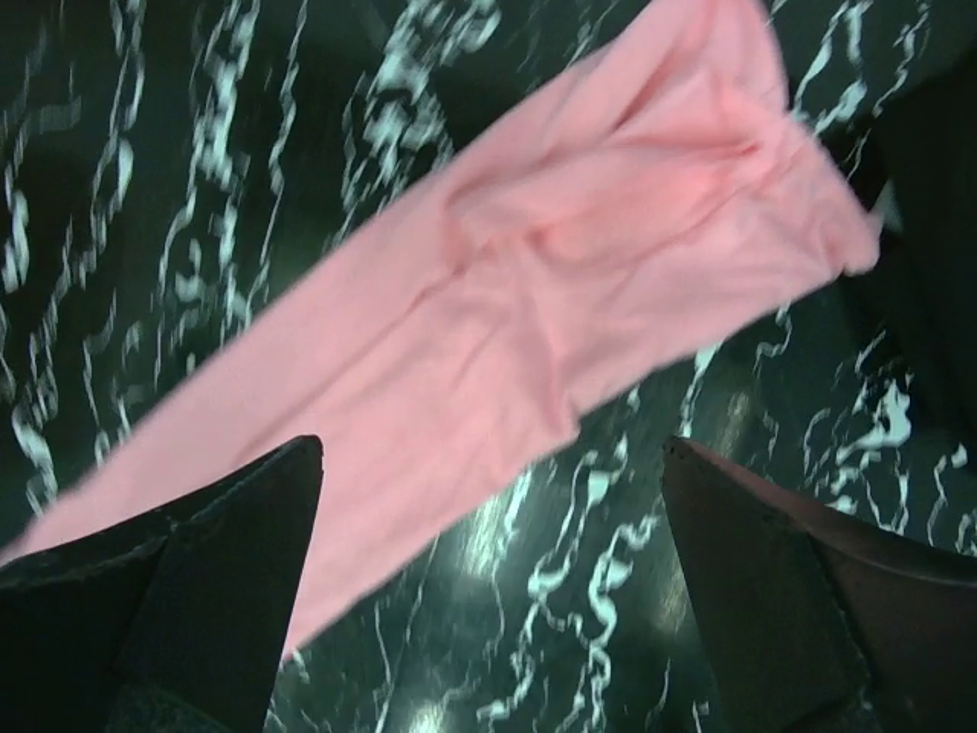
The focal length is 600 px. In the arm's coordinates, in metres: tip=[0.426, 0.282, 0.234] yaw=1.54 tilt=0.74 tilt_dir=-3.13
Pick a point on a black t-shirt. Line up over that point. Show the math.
Black t-shirt: at (935, 200)
Spot straight below the gripper: (506, 361)
Offset right in the picture ≈ 0.220 m
Offset up in the picture ≈ 0.086 m
Picture right, in the arm's axes = (cos(yaw), sin(yaw)) = (cos(1.54), sin(1.54)) = (0.031, 1.000)
Picture up, in the arm's axes = (-sin(yaw), cos(yaw)) = (-1.000, 0.031)
Move = offset right * picture right + offset up * picture up = 0.220 * (0.031, 1.000) + 0.086 * (-1.000, 0.031) = (-0.079, 0.223) m
New position = tip + move = (0.426, 0.282) + (-0.079, 0.223) = (0.347, 0.505) m
Length of the move = sqrt((-0.079)^2 + 0.223^2) = 0.237 m
Lined up to begin with (within 0.02 m)? 0.237 >= 0.02, so no
